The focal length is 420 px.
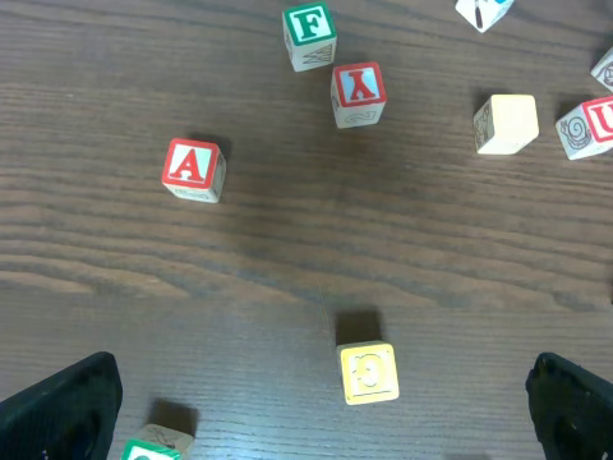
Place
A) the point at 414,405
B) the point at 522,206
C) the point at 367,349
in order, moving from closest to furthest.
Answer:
the point at 367,349, the point at 414,405, the point at 522,206

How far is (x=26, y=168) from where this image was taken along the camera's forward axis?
0.282 metres

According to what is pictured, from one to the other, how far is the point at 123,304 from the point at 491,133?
10.28 inches

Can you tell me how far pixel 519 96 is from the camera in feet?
0.870

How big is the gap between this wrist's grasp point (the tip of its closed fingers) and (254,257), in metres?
0.181

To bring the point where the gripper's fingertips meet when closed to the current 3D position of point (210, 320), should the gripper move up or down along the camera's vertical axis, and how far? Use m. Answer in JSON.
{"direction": "down", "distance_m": 0.023}

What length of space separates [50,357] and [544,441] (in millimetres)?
272

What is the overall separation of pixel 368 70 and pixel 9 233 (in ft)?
0.838

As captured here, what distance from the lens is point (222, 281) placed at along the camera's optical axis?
0.882 feet

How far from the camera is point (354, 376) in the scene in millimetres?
229

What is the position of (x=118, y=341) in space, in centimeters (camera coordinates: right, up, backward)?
(-11.7, -6.9, -26.0)

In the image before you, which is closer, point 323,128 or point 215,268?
point 215,268

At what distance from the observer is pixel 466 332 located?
26.5 cm

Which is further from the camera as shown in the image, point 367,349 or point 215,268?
point 215,268

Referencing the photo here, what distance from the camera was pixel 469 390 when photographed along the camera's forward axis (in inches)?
10.15

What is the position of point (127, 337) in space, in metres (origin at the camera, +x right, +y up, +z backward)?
(-0.111, -0.067, -0.261)

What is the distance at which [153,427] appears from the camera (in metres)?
0.243

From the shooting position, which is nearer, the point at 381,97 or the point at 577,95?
the point at 381,97

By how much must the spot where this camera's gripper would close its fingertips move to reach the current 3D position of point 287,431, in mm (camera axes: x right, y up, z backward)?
(-13, -88, -156)

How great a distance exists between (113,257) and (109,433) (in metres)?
0.196

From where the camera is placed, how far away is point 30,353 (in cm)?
25.8

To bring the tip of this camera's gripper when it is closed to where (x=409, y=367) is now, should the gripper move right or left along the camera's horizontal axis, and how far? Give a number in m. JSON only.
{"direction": "right", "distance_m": 0.063}

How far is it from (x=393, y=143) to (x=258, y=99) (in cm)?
10.1

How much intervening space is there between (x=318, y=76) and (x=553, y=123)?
175mm

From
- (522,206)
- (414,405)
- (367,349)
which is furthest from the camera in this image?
(522,206)

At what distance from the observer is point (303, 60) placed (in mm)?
289

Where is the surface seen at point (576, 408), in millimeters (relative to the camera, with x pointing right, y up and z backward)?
(50, -33, -74)
